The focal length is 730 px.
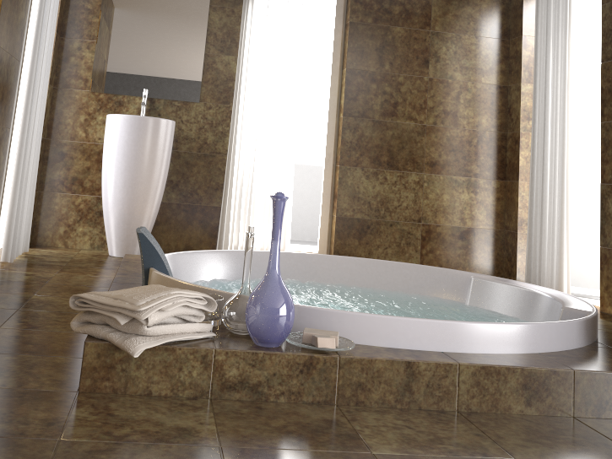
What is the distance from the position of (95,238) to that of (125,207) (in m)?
0.50

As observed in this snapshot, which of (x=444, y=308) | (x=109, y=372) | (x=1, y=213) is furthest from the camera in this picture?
(x=1, y=213)

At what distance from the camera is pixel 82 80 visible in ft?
16.2

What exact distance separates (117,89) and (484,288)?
111 inches

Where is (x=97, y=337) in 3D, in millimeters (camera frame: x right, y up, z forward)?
(-543, -271, 1994)

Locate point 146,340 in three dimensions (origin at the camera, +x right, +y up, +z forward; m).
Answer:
(-0.41, -0.27, 1.96)

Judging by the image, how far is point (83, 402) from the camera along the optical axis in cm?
189

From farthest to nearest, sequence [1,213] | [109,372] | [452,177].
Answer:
[452,177]
[1,213]
[109,372]

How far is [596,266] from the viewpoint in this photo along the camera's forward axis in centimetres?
529

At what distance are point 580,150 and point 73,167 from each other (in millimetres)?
3552

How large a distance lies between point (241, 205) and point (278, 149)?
1.54 feet

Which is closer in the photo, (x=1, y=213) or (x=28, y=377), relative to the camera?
(x=28, y=377)

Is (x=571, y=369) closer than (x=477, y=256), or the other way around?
(x=571, y=369)

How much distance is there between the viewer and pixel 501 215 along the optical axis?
5.59 m

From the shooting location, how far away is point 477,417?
2129 millimetres

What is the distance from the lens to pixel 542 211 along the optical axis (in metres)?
4.96

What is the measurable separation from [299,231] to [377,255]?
258 centimetres

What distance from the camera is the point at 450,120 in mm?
5470

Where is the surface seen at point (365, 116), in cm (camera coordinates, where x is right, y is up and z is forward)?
(44, 81, 535)

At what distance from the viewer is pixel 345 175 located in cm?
535

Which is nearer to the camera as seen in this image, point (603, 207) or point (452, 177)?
point (603, 207)

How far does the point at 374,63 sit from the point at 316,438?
3913 millimetres

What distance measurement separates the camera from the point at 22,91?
4.66 m
